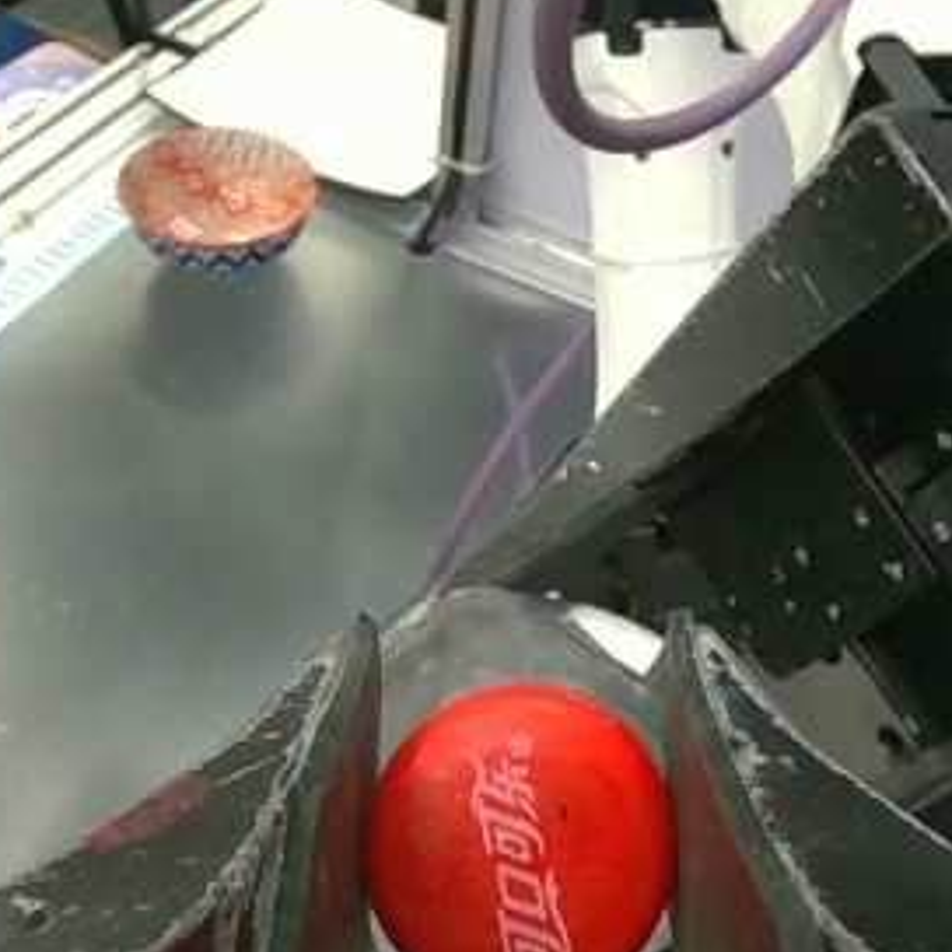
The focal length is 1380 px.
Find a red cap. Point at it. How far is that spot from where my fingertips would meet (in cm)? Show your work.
Where the fingertips would meet: at (532, 660), depth: about 14.9 cm
Red cap: at (519, 841), depth: about 8.9 cm
Ahead = object depth - fingertip depth = 8.9 - 14.9 = -6.0 cm
Right of the fingertips: about 0.1 cm
Down from the fingertips: about 0.4 cm
Distance = sqrt(ahead^2 + right^2 + down^2) = sqrt((-6.0)^2 + 0.1^2 + 0.4^2) = 6.0 cm
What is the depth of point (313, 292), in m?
0.864
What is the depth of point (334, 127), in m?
0.957
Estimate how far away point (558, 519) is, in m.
0.211
